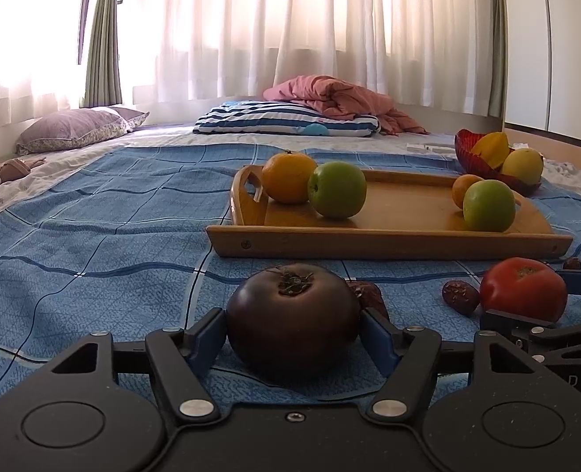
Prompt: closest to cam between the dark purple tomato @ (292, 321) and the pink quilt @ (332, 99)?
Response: The dark purple tomato, I think.

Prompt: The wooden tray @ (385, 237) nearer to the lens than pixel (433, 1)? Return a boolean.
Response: true

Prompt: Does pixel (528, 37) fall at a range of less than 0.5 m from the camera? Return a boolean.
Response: false

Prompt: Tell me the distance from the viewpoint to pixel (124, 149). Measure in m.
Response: The depth is 0.646 m.

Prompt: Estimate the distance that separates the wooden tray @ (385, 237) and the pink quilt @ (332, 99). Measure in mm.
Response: About 1050 mm.

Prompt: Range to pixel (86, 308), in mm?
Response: 180 mm, roughly.

